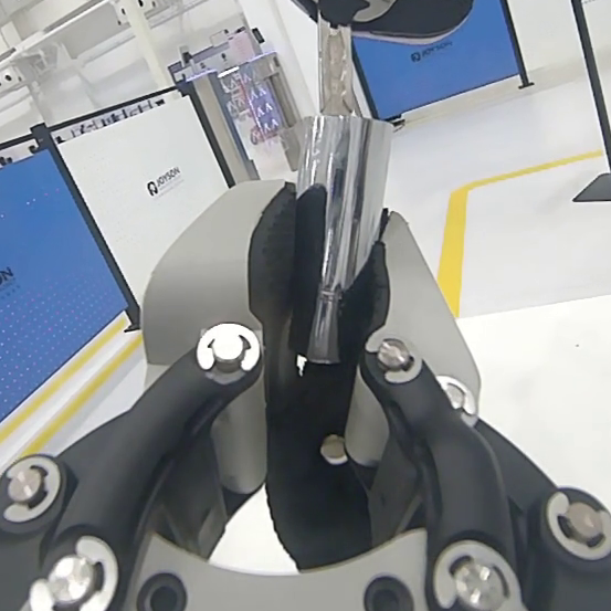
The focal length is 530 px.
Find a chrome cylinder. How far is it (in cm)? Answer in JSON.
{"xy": [340, 181], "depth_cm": 10.8}
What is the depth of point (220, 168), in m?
4.147
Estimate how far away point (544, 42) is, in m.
4.655
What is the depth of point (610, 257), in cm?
182.2
